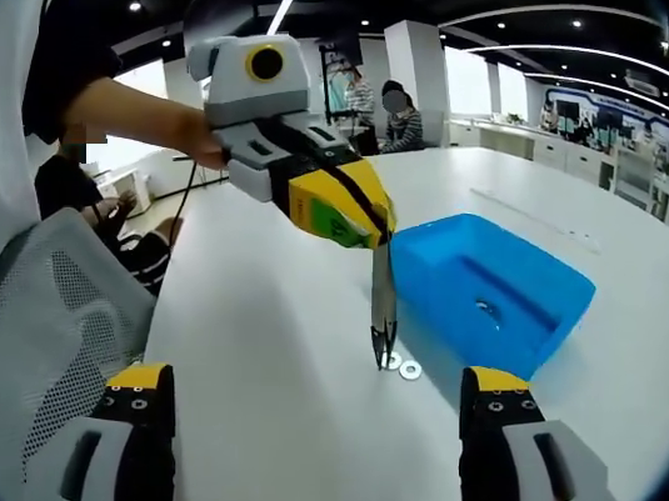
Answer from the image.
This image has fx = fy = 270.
Prompt: Tell me if the tweezers @ column 382, row 302 is beyond 2.3 in from the camera. (Y/N)
Response: Y.

Prompt: How much farther away does pixel column 168, row 170 sit than pixel column 362, row 415? Measure in inches.
Response: 137.9

Prompt: In terms of distance to the camera, which is greater: the washers @ column 409, row 370 or pixel column 250, row 49?
Response: washers @ column 409, row 370

Prompt: What is the depth value of the container @ column 544, row 285? Measure in inches.
Response: 7.2

Prompt: Compare pixel column 347, row 391 with pixel column 311, row 164: which one is closer to the camera?
Response: pixel column 311, row 164

Prompt: In this photo, does pixel column 248, row 103 lie less than 9.6 in from the point the shot was taken from? (Y/N)
Response: Y.

